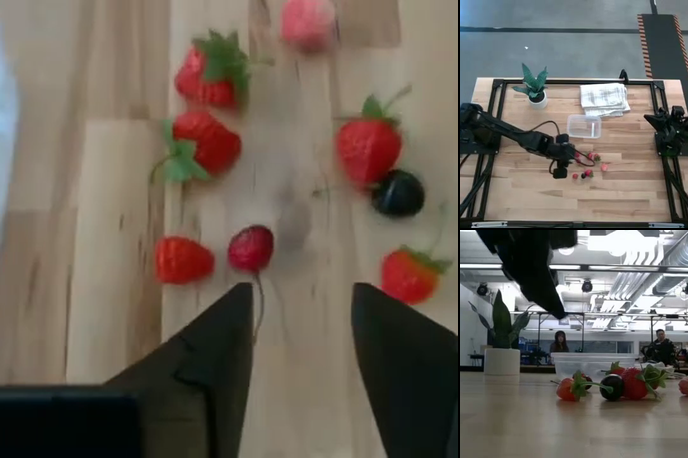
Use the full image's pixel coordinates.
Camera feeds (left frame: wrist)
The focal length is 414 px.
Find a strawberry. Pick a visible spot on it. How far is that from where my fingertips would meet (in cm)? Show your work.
Where the fingertips would meet: at (311, 304), depth ≈ 11.0 cm
Strawberry: at (369, 145), depth ≈ 19.5 cm
Forward = object depth - fingertip depth = 19.5 - 11.0 = 8.5 cm
Right of the fingertips ≈ 3.6 cm
Down from the fingertips ≈ -6.0 cm
Straight-line distance = √(forward² + right² + down²) = √(8.5² + 3.6² + (-6.0)²) = 11.0 cm
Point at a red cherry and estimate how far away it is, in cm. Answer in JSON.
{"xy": [250, 248], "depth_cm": 19.7}
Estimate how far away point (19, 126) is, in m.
0.221
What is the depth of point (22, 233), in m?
0.208
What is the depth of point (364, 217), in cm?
21.4
